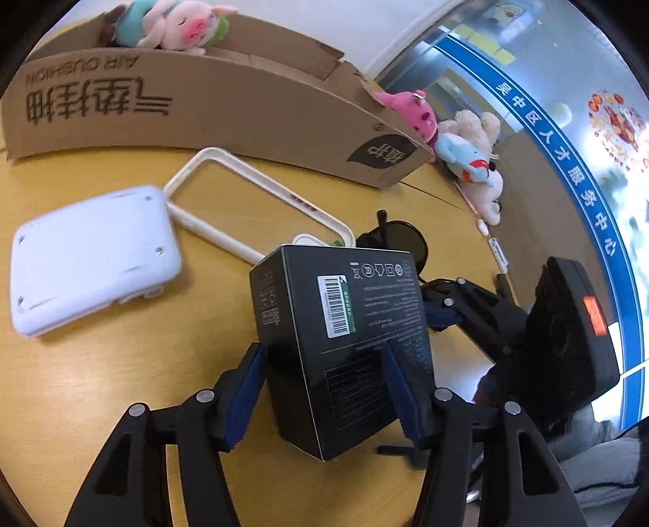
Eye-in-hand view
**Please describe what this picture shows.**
A black two-jawed gripper is positioned around a black box on a wooden tabletop, with other objects and soft toys nearby.

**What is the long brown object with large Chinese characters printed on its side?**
A cardboard box.

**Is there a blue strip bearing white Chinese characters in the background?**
Yes, there is.

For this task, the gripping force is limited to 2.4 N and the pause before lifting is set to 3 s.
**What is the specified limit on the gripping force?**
2.4 N

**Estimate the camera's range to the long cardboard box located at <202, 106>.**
12 centimeters.

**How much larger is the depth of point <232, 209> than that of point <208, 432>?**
11 centimeters.

